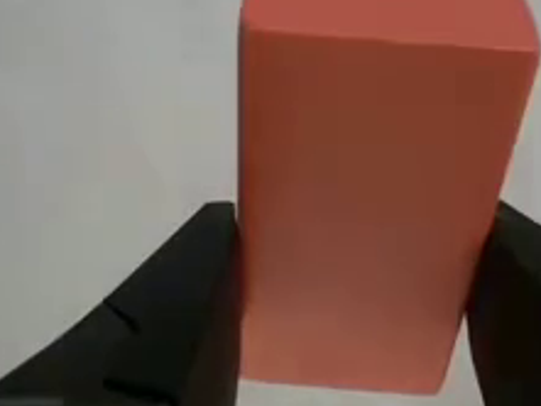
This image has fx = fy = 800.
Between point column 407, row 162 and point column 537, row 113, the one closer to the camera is point column 407, row 162.
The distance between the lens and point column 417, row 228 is 0.092 meters.
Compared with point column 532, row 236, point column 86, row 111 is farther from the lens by 0.191 meters.
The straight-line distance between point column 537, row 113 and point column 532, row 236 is 0.185 meters.
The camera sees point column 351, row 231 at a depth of 0.093 meters.
